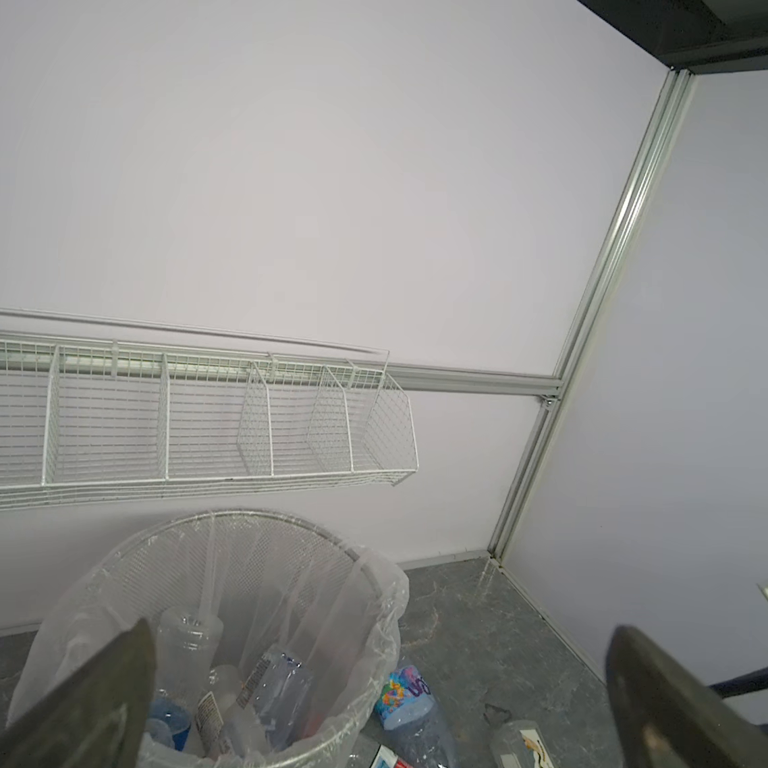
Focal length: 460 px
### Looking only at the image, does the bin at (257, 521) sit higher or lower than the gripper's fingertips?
Higher.

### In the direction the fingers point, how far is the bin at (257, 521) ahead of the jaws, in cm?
Approx. 33.8 centimeters.

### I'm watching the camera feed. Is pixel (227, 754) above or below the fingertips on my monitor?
Below.

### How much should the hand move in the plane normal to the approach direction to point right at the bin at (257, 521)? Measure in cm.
12.2 centimeters to the left and 26.0 centimeters down.

